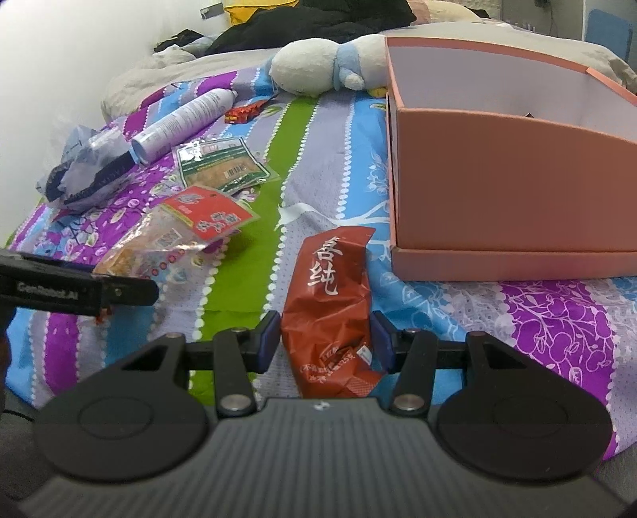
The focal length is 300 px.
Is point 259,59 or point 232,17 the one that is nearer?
point 259,59

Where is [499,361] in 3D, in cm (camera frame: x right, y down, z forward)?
(5.0, 3.3, 6.9)

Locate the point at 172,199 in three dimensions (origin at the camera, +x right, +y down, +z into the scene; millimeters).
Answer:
(-129, -39, 228)

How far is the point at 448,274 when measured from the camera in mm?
179

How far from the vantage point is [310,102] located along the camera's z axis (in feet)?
1.469

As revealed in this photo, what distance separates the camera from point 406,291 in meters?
0.168

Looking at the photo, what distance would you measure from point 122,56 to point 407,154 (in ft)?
6.054

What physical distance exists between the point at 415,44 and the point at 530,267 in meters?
0.317

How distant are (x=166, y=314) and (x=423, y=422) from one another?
0.203m

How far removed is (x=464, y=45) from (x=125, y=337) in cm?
49.3

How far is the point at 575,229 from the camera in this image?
0.433 ft

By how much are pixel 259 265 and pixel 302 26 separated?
2.365 feet

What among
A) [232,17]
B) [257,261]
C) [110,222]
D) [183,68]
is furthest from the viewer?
[232,17]

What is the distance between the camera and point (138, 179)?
0.361 meters

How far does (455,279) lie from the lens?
0.591ft

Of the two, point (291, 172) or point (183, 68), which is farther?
point (183, 68)

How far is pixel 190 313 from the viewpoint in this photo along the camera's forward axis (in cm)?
19.5

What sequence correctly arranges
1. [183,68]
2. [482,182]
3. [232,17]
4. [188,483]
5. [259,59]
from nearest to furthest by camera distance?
[188,483] < [482,182] < [259,59] < [183,68] < [232,17]

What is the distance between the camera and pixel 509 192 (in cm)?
12.8

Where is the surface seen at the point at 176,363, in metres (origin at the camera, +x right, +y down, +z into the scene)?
(-0.040, 0.032, 0.069)

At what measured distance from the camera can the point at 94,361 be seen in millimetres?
175

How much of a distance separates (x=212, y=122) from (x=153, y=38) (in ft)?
5.566

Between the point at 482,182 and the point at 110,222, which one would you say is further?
the point at 110,222
